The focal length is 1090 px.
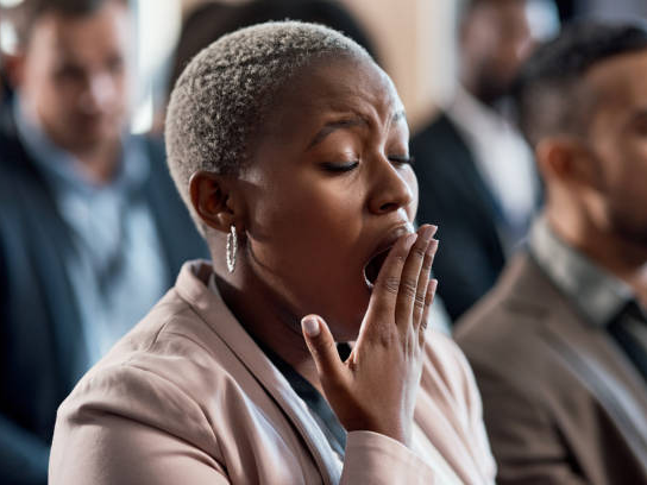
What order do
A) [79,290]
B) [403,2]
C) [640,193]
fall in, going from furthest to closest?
[403,2], [79,290], [640,193]

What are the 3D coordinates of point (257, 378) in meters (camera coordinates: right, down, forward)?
(-0.07, 0.15, 1.23)

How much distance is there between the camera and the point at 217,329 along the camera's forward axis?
126 centimetres

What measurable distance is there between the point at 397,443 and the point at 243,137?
39cm

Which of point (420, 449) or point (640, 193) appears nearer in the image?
point (420, 449)

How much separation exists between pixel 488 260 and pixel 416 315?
182cm

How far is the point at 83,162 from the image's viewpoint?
270 centimetres

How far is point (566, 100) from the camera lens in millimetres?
2209

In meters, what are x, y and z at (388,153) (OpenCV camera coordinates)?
(0.08, -0.10, 1.27)

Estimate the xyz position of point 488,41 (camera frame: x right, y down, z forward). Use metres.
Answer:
(0.58, -0.71, 3.86)

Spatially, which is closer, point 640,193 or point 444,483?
point 444,483

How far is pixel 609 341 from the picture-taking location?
2014mm

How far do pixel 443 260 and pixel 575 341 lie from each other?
966mm

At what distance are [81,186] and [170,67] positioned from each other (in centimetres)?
37

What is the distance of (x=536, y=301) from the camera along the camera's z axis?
6.67ft

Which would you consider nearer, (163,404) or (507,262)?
(163,404)

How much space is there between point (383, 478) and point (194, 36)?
1402 mm

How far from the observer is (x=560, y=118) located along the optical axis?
7.32ft

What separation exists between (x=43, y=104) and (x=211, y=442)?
1.69 meters

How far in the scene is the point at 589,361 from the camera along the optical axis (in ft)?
6.42

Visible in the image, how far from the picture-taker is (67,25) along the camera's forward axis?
2.62 meters

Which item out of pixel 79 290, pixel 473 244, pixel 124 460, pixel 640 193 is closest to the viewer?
pixel 124 460

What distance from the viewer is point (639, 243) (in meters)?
2.11
